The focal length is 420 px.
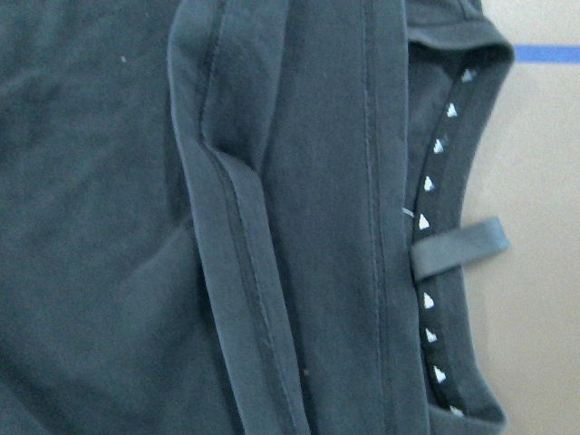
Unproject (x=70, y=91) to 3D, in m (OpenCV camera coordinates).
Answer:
(-0.111, -0.063, 0.211)

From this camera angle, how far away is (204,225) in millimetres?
198

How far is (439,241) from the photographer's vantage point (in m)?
0.206

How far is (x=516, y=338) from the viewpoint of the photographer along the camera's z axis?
8.37 inches

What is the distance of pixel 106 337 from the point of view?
195mm

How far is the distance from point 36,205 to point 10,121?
4.5cm

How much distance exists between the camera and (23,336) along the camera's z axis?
0.639 feet

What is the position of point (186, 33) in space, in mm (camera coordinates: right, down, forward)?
(-52, -90, 207)

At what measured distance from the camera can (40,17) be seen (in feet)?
0.689

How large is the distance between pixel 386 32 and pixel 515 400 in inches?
7.71

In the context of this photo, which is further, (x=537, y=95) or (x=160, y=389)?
(x=537, y=95)

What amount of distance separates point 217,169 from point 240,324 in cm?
7.5

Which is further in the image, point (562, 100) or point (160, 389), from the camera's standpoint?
point (562, 100)

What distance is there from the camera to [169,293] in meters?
0.197

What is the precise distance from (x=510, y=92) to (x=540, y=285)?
102mm

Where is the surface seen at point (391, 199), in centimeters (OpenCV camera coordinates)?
(4.9, -0.8, 20.5)

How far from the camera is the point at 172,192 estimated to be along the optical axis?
0.680ft

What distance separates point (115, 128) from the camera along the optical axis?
0.210 metres

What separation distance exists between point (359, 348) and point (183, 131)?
0.134m

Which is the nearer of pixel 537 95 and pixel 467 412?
pixel 467 412

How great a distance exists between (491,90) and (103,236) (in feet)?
0.683
